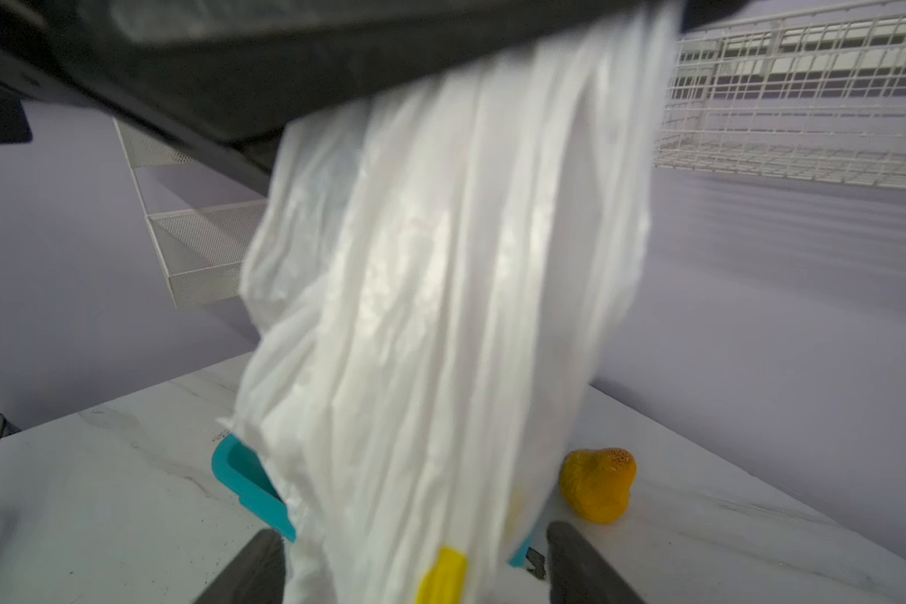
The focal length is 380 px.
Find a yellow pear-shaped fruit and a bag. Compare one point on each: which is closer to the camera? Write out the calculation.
Yellow pear-shaped fruit: pixel (595, 473), depth: about 35.8 cm
Bag: pixel (444, 257), depth: about 5.4 cm
Compare the depths: 5.4 < 35.8
Closer: bag
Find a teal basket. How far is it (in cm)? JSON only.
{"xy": [238, 470], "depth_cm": 33.0}
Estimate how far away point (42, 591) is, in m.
0.34
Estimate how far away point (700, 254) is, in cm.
43.1
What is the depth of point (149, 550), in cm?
37.0
